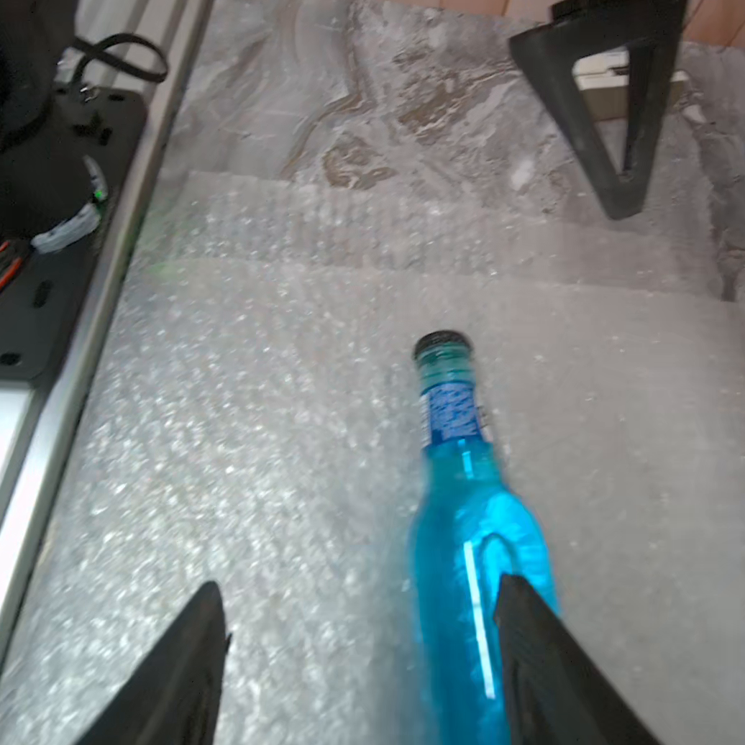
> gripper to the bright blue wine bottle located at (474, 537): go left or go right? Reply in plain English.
The bright blue wine bottle located at (474, 537) lies to the gripper's right.
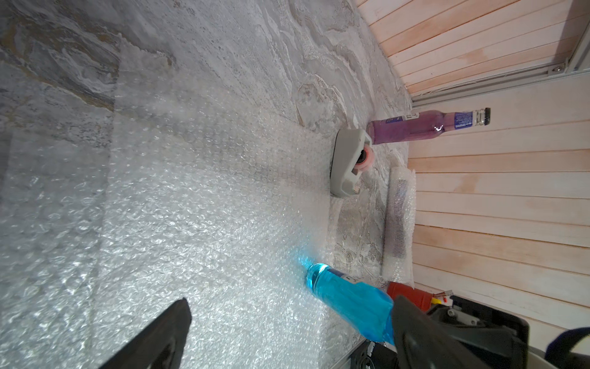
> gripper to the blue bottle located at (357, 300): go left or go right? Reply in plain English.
The blue bottle located at (357, 300) lies to the gripper's right.
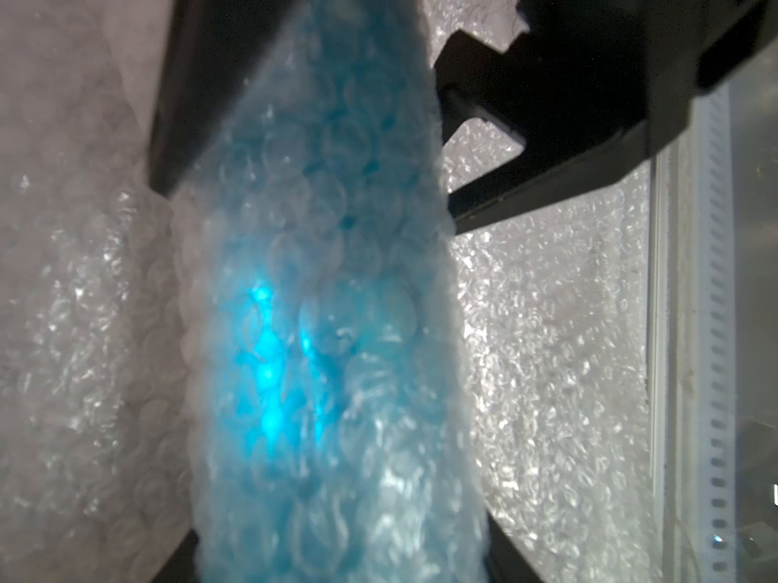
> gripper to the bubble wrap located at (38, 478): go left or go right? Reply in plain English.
The bubble wrap located at (38, 478) lies to the gripper's left.
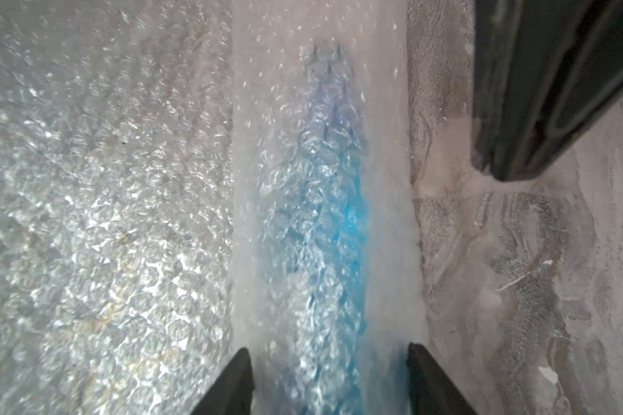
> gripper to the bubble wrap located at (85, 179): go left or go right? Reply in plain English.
The bubble wrap located at (85, 179) lies to the gripper's left.
